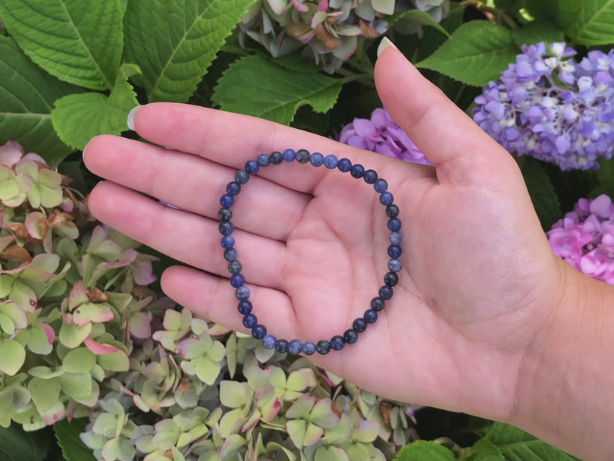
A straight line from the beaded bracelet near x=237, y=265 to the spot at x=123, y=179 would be 1.9 in long.
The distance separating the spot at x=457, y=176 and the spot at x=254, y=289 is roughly 3.4 in.
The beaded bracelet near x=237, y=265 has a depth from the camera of 13.2 in.
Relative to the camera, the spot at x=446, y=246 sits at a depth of 12.5 in.
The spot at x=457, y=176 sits 12.3 in from the camera.
